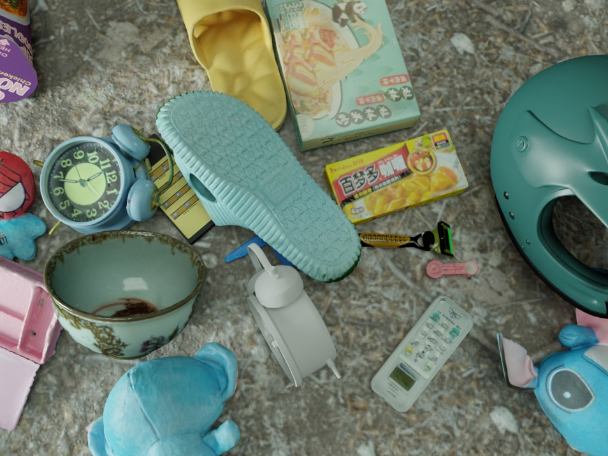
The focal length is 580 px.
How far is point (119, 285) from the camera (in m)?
0.569
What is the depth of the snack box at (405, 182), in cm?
68.4
